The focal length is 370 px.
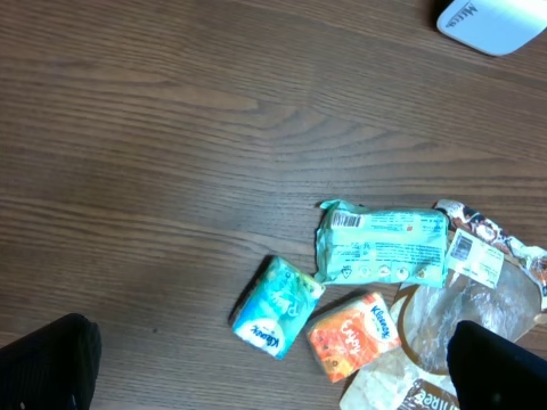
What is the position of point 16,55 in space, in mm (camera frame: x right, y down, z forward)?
(-216, -126, 306)

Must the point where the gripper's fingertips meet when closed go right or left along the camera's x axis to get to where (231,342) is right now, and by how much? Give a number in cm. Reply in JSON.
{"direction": "left", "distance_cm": 3.6}

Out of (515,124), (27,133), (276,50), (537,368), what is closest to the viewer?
(537,368)

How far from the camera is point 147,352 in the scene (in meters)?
0.318

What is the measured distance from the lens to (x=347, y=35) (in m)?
0.360

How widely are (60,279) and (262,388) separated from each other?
20.0 centimetres

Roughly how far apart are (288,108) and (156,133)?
0.122 metres

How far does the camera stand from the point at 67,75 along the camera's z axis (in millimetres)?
313

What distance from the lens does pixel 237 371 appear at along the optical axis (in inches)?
13.04

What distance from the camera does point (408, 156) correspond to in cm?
36.8

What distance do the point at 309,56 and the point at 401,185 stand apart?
15.4cm

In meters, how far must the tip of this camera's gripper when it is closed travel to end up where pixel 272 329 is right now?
0.226

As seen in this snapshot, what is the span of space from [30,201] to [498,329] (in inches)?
16.86

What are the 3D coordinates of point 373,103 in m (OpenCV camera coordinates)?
(0.098, -0.100, 0.363)

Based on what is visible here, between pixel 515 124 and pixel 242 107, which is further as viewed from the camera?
pixel 515 124

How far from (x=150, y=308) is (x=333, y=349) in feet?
0.531

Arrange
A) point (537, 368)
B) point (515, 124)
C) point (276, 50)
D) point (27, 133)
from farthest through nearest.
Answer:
point (515, 124) > point (276, 50) > point (27, 133) > point (537, 368)

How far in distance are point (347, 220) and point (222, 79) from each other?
170mm

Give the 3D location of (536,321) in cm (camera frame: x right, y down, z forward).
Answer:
(25.0, 11.1, 35.0)

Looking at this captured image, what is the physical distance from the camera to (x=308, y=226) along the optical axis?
347 millimetres

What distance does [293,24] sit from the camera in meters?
0.351

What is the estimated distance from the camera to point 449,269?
0.342m

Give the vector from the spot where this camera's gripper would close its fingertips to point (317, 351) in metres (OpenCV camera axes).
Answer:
(0.040, 0.092, 0.223)

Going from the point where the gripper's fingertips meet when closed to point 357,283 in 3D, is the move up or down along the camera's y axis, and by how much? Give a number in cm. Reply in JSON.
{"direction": "down", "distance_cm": 3.6}

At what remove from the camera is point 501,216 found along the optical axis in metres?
0.385

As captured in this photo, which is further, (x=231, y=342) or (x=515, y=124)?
(x=515, y=124)

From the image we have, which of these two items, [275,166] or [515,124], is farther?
[515,124]
